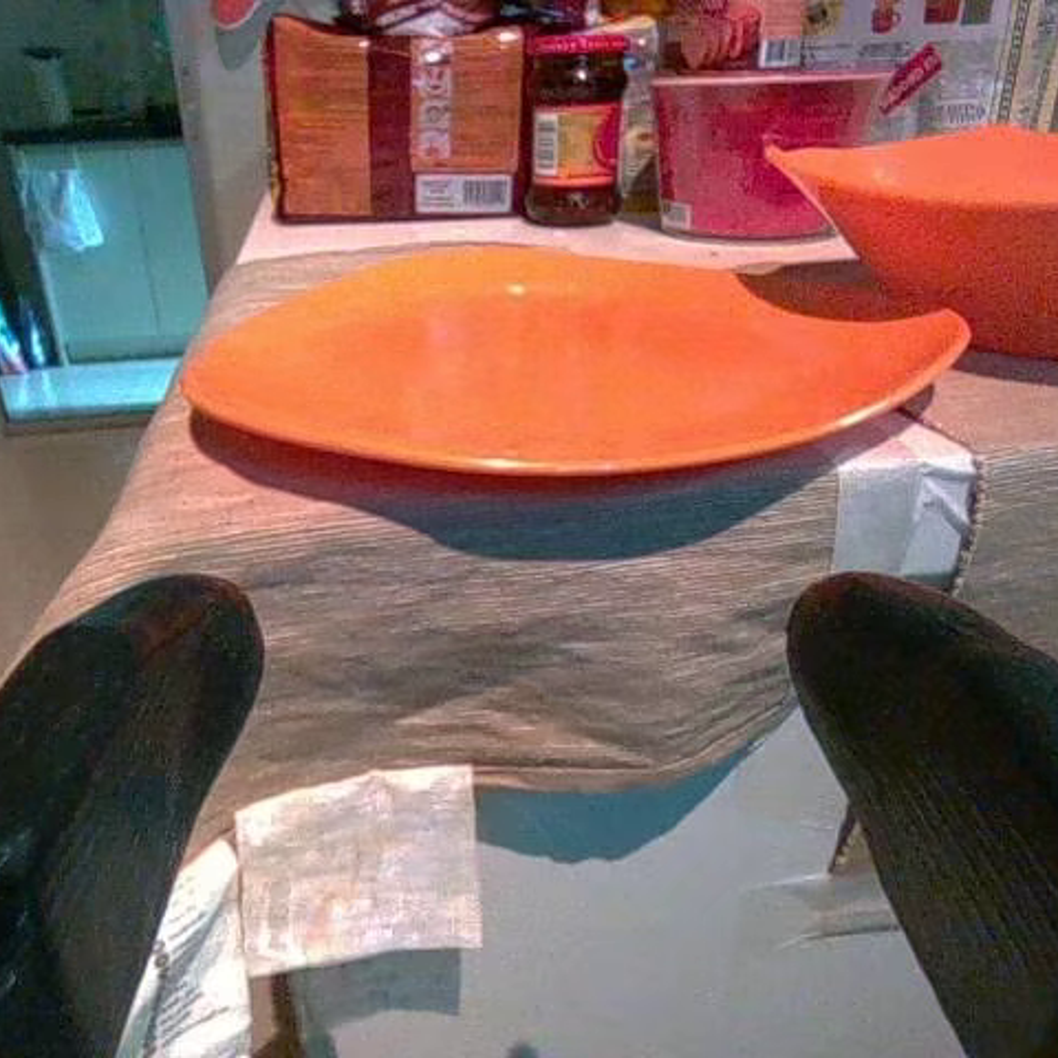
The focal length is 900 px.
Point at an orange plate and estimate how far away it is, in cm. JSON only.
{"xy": [569, 364], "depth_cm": 29.8}
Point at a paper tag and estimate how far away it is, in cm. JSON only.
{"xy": [358, 862], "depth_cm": 26.3}
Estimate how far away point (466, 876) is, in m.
0.264
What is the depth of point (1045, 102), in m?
0.550
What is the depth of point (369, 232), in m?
0.571
